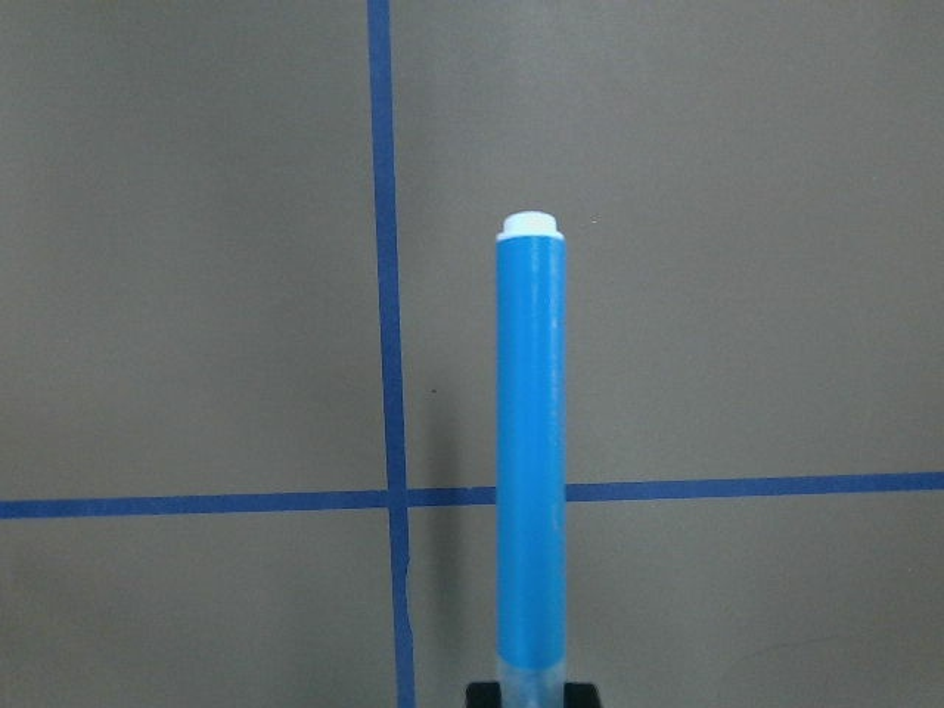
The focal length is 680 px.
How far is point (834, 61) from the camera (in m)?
0.322
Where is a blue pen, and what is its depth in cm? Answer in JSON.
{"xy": [533, 250], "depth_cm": 13.4}
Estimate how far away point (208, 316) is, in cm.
33.9
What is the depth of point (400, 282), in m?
0.338
